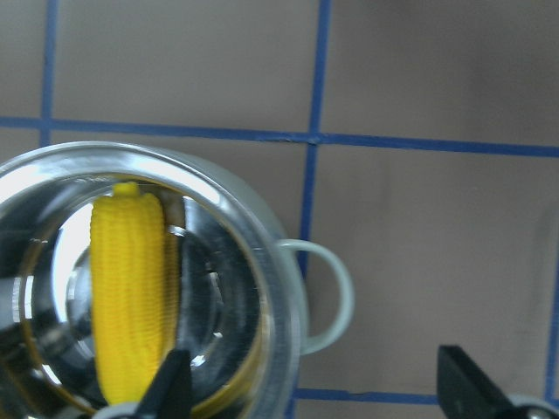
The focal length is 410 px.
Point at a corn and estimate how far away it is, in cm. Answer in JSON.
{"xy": [134, 291], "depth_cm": 28.6}
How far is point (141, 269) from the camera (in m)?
0.29
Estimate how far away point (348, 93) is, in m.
0.36
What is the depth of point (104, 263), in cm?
28.2
